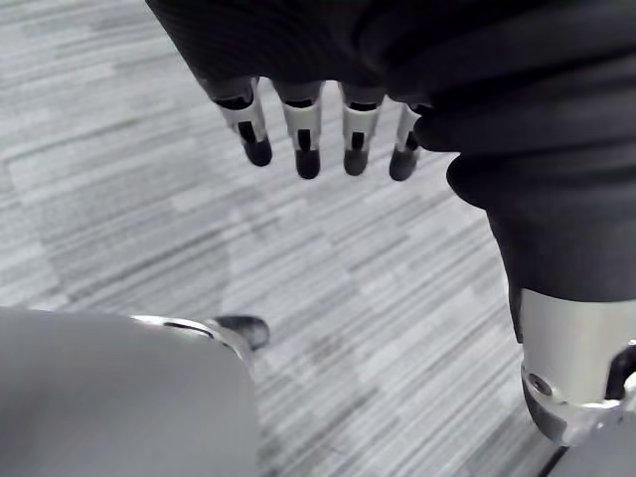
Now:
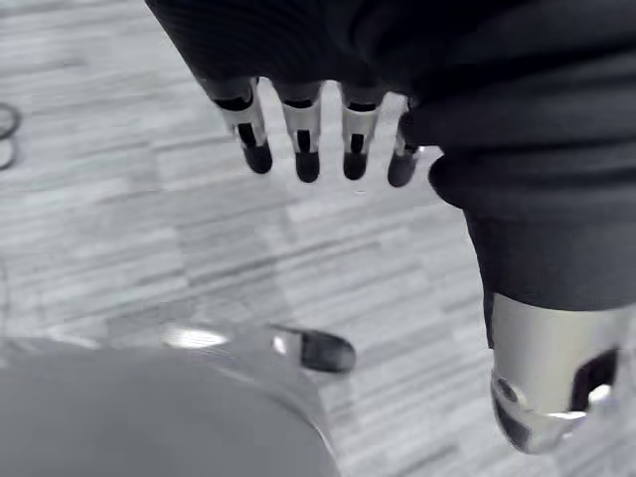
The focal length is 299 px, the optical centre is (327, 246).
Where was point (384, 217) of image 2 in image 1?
[279, 189]
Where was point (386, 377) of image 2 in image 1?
[303, 343]
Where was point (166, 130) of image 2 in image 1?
[12, 136]
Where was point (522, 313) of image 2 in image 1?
moved
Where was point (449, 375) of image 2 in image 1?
[363, 326]
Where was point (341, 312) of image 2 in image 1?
[248, 292]
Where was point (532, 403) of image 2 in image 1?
moved
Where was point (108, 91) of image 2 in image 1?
out of view
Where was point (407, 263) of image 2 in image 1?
[310, 231]
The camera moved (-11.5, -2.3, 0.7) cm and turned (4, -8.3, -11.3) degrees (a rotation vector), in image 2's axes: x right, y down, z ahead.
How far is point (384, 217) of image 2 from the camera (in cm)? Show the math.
Same point in image 1: (279, 189)
Lens distortion: small
With the camera's turn undone = (279, 189) rotated by (-4, 8.3, 11.3) degrees = (333, 207)
Disparity in x = 333 − 384 = -51 px
Pixels from centre = 333 − 327 = 6 px
Depth = (focal length × move right − pixels from centre × move ahead) ÷ disparity = (299 × (-11.5) − 6 × 0.7) ÷ (-51) = (-3438.5 − 4.2) ÷ (-51) = -3442.7 ÷ (-51) = 67.5 cm
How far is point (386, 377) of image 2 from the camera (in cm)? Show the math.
Same point in image 1: (303, 343)
Lens distortion: small
With the camera's turn undone = (303, 343) rotated by (-4, 8.3, 11.3) degrees = (325, 363)
Disparity in x = 325 − 386 = -61 px
Pixels from centre = 325 − 327 = -2 px
Depth = (focal length × move right − pixels from centre × move ahead) ÷ disparity = (299 × (-11.5) − (-2) × 0.7) ÷ (-61) = (-3438.5 − (-1.4)) ÷ (-61) = -3437.1 ÷ (-61) = 56.3 cm
